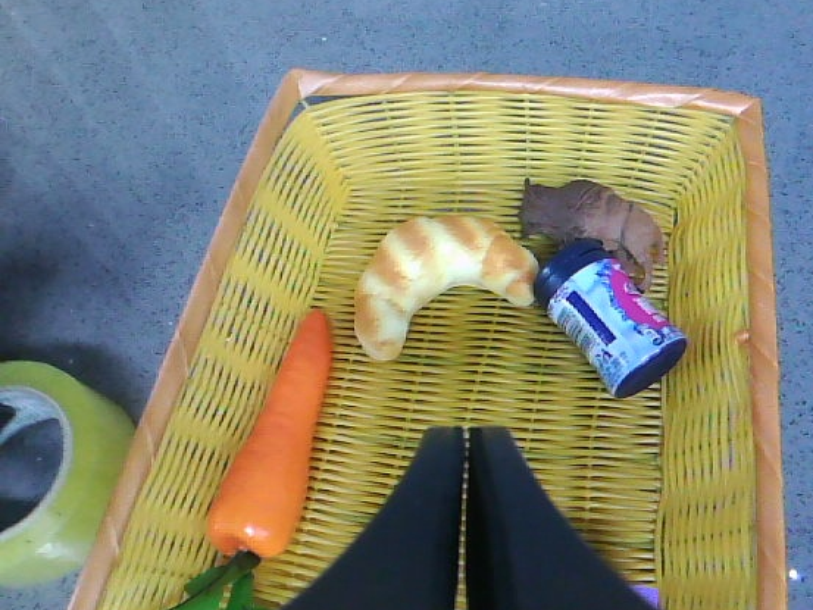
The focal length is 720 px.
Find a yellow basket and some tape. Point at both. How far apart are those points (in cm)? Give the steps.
Yellow basket: pixel (665, 475), depth ≈ 37.3 cm
Tape: pixel (47, 544), depth ≈ 36.7 cm
Offset across the image ≈ 31.4 cm
Depth offset = 37.3 − 36.7 = 0.6 cm
Total distance = √(offset across the image² + depth offset²) = √(31.4² + 0.6²) = 31.4 cm
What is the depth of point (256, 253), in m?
0.410
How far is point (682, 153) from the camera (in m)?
0.440
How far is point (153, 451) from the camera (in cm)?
34.3
